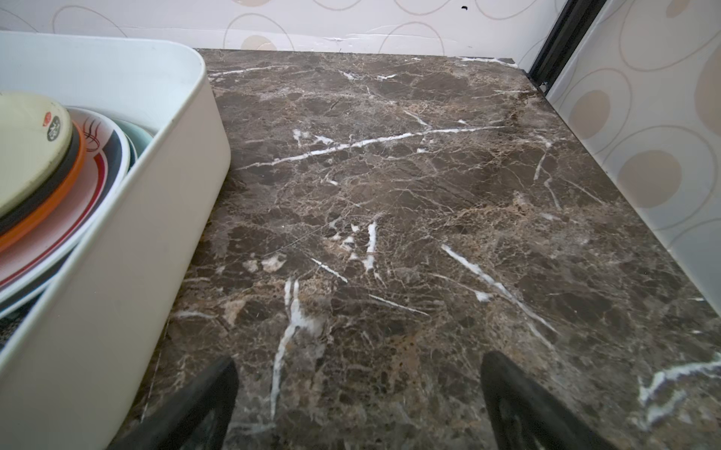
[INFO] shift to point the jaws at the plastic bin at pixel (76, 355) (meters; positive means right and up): (-0.104, 0.005)
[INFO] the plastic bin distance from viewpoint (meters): 0.093
